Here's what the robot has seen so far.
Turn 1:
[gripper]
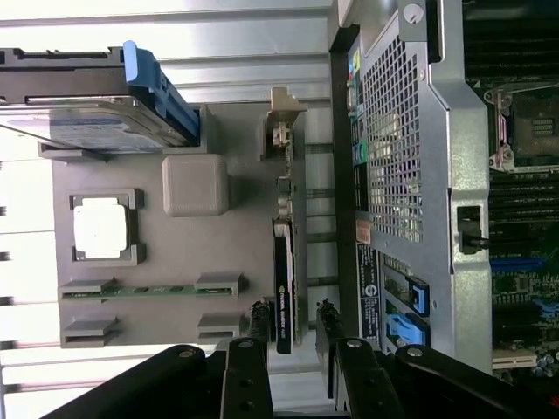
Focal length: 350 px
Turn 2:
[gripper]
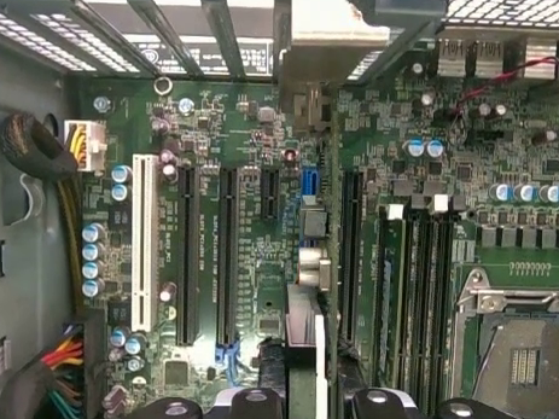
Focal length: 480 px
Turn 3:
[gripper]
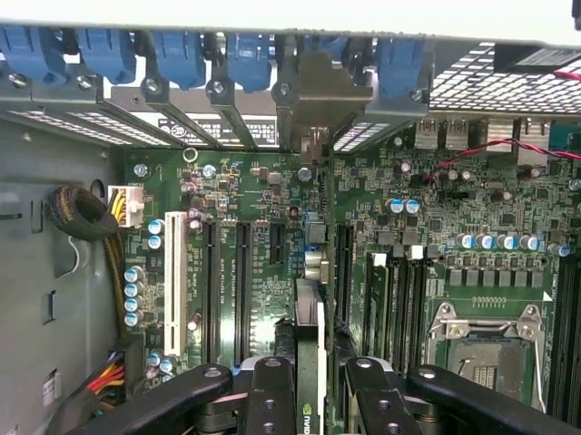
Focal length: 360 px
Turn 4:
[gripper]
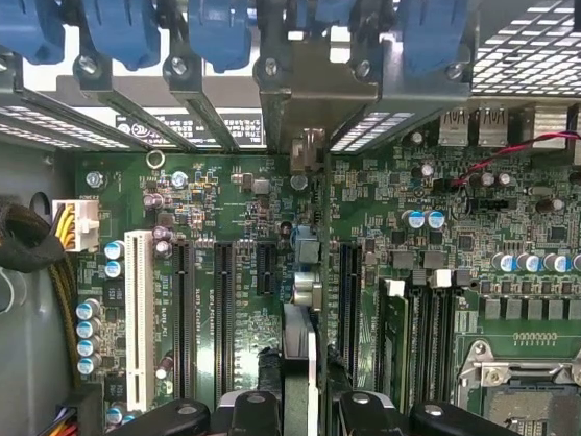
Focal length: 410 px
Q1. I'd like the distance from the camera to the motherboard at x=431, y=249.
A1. About 205 mm.

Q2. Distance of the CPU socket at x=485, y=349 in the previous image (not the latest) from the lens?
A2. About 227 mm.

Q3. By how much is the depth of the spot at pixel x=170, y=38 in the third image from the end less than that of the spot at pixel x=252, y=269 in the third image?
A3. 54 mm.

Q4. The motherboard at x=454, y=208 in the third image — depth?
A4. About 222 mm.

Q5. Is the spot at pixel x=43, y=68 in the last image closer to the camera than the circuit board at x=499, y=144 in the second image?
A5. Yes.

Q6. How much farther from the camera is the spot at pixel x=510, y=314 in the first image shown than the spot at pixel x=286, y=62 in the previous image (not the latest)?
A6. 188 mm.

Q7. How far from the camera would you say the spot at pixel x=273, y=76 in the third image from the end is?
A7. About 230 mm.

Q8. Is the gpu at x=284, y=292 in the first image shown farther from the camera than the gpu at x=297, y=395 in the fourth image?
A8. Yes.

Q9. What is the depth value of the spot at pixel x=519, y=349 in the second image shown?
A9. About 246 mm.

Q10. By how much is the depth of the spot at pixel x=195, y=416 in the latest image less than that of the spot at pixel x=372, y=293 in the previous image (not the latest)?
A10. 131 mm.

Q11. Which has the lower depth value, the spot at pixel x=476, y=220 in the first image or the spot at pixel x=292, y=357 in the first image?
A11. The spot at pixel x=476, y=220 in the first image.

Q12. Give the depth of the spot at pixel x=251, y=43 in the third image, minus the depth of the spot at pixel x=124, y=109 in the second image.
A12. -141 mm.

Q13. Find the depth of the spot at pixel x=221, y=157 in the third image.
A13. About 218 mm.

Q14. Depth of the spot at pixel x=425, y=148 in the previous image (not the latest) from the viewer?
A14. About 215 mm.

